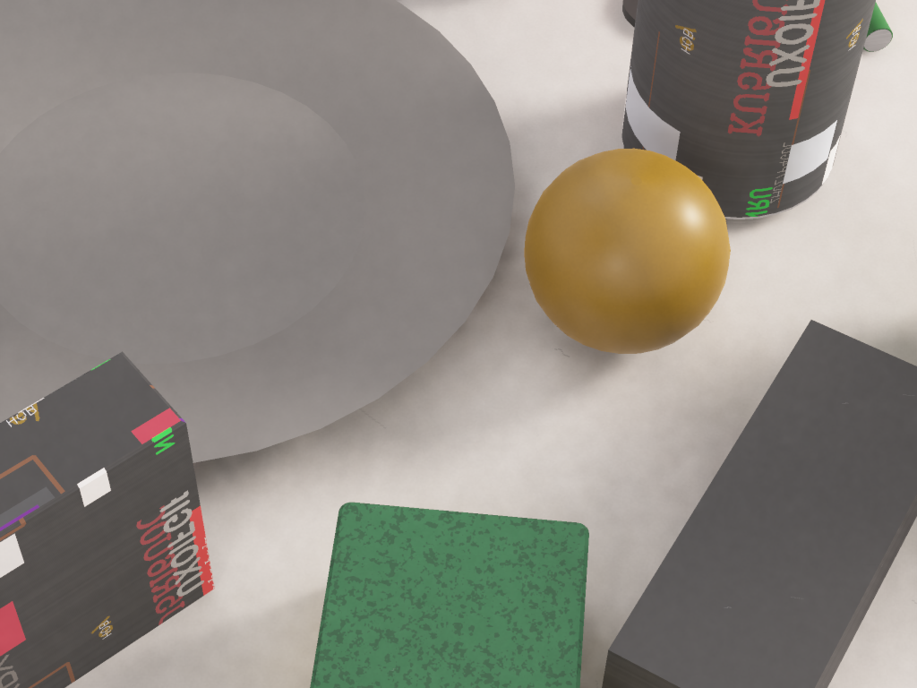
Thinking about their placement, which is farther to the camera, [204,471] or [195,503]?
[204,471]

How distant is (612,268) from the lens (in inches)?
18.78

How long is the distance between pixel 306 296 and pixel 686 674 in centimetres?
17.3

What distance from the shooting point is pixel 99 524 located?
16.27 inches

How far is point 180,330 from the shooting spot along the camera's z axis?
0.52 metres

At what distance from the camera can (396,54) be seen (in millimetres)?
572

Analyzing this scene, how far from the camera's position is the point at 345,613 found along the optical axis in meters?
0.42

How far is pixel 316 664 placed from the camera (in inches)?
16.37

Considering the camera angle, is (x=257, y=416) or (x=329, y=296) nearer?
(x=257, y=416)

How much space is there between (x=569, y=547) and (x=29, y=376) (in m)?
0.16

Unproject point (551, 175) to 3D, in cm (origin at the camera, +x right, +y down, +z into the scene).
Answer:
(2.9, -5.2, 56.1)

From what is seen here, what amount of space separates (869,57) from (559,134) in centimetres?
10.9

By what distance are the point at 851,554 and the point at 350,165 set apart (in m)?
0.21

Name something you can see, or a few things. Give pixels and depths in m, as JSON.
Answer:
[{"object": "ball", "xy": [627, 251], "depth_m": 0.476}]

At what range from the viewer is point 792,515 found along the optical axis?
0.43m

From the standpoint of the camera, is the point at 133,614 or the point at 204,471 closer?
the point at 133,614

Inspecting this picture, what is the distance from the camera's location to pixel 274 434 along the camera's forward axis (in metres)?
0.48

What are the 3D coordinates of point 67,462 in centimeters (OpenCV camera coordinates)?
(-8.6, 2.6, 40.2)
